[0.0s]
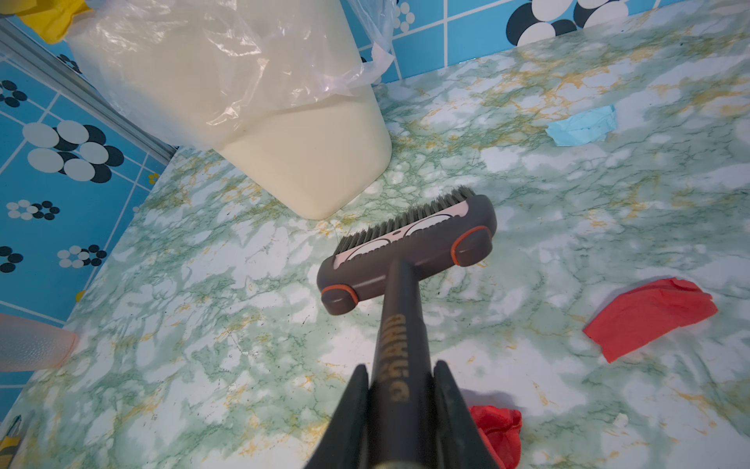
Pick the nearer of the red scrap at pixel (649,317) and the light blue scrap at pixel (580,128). red scrap
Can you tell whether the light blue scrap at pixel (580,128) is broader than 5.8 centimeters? No
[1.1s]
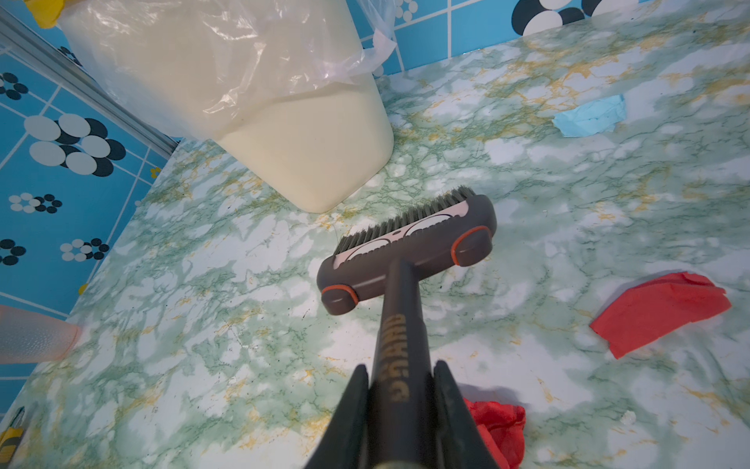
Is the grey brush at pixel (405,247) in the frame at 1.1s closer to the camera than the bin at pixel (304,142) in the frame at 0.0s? Yes
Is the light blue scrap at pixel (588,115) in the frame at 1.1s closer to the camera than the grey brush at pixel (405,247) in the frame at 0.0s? No
